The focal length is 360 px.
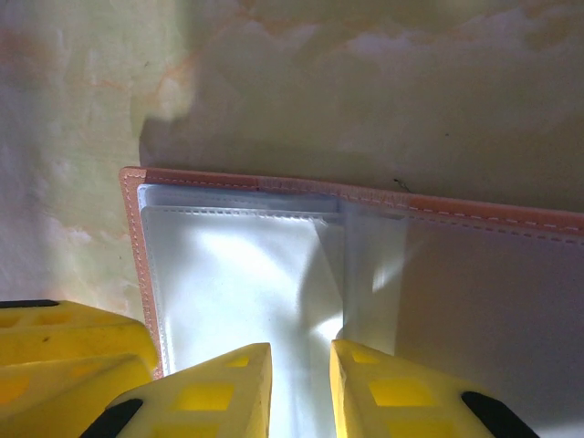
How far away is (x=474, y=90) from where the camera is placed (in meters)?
0.071

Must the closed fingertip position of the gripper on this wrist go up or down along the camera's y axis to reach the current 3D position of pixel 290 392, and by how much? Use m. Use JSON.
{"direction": "down", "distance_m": 0.018}

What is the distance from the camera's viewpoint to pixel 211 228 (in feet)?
0.344

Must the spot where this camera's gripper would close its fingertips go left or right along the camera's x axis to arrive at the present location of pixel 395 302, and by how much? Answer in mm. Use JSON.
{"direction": "right", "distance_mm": 23}

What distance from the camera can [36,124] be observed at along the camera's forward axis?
15.7 centimetres

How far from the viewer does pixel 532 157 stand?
2.71 inches

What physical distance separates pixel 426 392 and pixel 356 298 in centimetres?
2.9

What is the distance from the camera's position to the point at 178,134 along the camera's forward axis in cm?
11.5

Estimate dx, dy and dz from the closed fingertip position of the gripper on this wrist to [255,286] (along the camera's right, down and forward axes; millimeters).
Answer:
(-13, -17, 12)

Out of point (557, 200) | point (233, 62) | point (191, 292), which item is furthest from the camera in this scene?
point (191, 292)

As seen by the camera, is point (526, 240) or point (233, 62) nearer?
point (526, 240)

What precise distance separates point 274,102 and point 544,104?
0.198 ft

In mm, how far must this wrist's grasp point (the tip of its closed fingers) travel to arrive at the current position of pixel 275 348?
17

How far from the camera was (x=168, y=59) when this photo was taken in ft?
0.357

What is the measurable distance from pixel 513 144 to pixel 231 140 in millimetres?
72

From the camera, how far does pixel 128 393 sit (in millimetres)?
66

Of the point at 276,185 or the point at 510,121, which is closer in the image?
the point at 510,121

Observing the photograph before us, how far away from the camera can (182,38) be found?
10.4 centimetres

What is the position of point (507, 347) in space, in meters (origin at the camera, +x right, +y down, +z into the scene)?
(0.047, 0.028, 0.078)

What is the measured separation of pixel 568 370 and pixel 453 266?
31 mm

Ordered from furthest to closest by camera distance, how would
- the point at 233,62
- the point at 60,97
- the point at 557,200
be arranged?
the point at 60,97
the point at 233,62
the point at 557,200

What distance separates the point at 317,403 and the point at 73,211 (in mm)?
134

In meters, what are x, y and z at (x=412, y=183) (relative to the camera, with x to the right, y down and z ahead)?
(0.027, -0.008, 0.082)

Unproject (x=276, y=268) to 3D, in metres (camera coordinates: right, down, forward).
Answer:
(-0.005, 0.014, 0.099)

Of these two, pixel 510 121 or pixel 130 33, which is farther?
pixel 130 33

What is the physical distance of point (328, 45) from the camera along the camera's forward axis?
0.083m

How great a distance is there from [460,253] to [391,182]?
0.022 meters
